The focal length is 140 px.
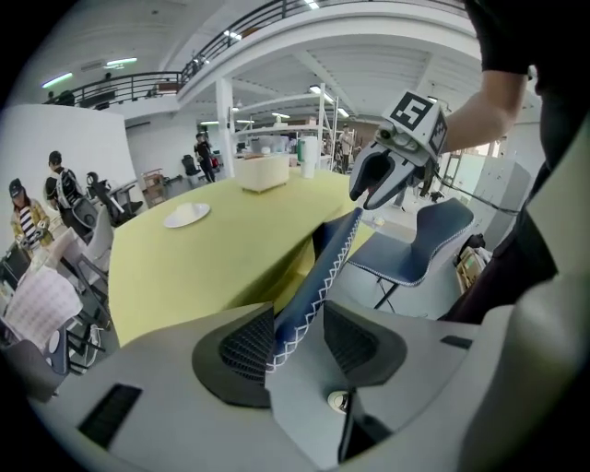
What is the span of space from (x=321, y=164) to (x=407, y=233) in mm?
1800

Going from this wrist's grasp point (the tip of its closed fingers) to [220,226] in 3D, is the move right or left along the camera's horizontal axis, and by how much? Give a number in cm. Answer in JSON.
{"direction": "left", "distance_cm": 21.5}

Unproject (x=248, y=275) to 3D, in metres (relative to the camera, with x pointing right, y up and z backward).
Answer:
(-0.085, -0.074, -0.230)

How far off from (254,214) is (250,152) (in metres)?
2.541

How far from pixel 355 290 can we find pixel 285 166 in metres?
1.069

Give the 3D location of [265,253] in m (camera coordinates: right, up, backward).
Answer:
(-0.065, -0.041, -0.275)

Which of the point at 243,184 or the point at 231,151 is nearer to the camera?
the point at 243,184

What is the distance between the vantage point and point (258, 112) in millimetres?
2255

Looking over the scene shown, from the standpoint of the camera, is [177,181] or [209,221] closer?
[209,221]

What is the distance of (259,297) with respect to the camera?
0.253m

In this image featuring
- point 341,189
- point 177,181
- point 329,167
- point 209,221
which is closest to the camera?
point 209,221

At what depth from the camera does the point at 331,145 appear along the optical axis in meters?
2.102

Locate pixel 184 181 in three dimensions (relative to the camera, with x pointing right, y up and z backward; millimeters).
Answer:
(-4137, 1913, -4139)

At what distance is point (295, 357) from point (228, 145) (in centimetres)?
349.0

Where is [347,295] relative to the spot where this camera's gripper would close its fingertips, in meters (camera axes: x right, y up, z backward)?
(0.400, -0.459, -0.937)

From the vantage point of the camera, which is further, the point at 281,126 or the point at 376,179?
the point at 281,126

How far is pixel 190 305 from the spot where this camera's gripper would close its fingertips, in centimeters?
19.7

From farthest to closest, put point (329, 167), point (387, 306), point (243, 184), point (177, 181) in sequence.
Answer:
1. point (177, 181)
2. point (329, 167)
3. point (387, 306)
4. point (243, 184)

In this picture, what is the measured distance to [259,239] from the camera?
1.017 feet

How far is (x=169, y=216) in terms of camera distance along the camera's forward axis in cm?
36.1

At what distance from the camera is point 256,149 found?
217.3 centimetres

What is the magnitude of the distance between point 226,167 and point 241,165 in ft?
9.754

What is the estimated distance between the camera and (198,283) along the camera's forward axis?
20.7 cm

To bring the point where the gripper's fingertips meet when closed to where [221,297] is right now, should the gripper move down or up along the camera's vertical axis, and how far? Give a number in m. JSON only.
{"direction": "down", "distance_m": 0.048}

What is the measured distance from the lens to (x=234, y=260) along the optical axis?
0.255 meters

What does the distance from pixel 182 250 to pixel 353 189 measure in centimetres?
38.8

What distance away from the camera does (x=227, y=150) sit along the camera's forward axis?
2.547 meters
